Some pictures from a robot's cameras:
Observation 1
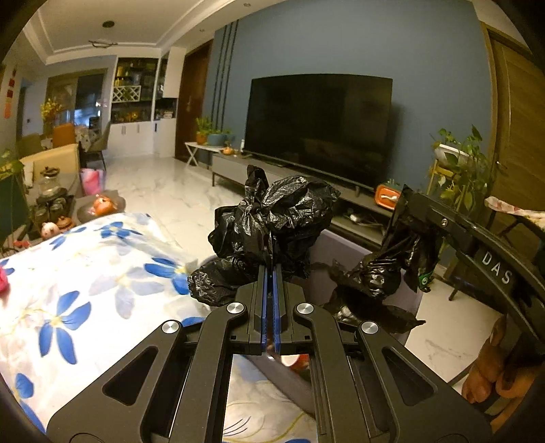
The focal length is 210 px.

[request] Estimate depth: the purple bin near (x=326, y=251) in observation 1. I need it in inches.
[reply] 13.3 in
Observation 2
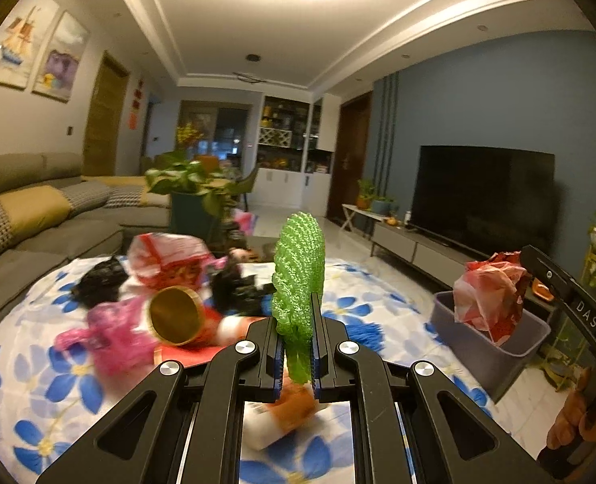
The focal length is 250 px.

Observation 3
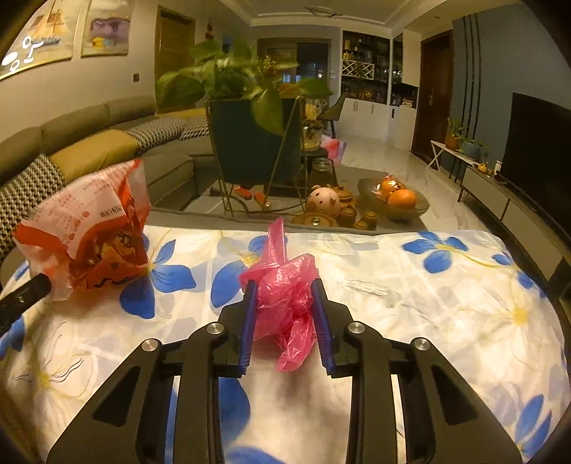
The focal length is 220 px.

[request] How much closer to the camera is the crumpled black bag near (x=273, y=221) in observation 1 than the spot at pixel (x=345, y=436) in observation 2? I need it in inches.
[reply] 2.5 in
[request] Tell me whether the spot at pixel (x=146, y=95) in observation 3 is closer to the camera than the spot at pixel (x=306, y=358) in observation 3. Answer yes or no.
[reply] No
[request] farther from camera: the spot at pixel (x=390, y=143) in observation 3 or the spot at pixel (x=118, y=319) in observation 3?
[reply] The spot at pixel (x=390, y=143) in observation 3
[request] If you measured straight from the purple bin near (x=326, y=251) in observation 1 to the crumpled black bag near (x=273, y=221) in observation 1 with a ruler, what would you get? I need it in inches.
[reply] 9.6 in
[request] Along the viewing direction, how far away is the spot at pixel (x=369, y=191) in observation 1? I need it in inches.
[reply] 55.8 in
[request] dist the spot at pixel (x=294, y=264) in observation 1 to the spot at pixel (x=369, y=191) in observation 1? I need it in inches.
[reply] 59.0 in
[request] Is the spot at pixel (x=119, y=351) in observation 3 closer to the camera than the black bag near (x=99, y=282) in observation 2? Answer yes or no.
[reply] Yes
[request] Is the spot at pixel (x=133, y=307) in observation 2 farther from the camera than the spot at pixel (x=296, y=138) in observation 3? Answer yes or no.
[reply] No
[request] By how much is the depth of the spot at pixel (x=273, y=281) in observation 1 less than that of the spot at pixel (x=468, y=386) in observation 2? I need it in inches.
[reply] 5.2 in
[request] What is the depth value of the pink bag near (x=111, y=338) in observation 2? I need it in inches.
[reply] 6.9 in
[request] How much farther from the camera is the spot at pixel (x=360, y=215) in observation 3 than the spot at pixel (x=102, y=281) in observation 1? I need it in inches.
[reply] 14.3 in
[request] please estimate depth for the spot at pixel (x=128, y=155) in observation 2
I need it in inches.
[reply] 120.2 in
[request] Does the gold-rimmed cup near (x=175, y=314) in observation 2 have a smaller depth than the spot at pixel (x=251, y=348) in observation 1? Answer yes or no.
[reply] No
